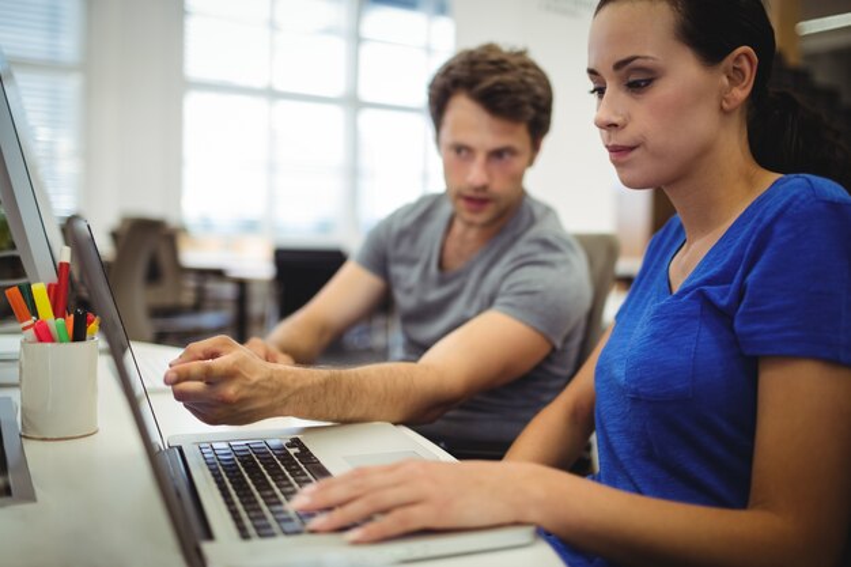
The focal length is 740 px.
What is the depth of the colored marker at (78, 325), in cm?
89.4
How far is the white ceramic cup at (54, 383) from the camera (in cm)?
87.8
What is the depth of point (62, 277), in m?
0.935
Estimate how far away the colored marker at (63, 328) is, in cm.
89.0
